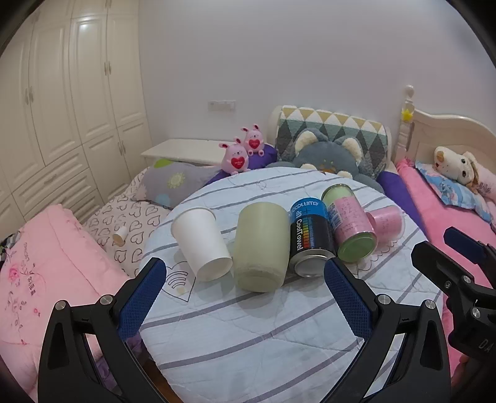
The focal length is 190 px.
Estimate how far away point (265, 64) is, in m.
1.00
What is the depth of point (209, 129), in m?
1.48
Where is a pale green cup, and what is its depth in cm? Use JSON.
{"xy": [260, 246], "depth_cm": 21.5}
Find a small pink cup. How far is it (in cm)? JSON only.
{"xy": [387, 222], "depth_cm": 24.8}
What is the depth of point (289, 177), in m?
0.47
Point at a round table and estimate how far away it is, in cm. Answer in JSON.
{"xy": [248, 335], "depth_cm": 18.0}
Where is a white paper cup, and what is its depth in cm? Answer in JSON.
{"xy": [200, 243], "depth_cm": 23.0}
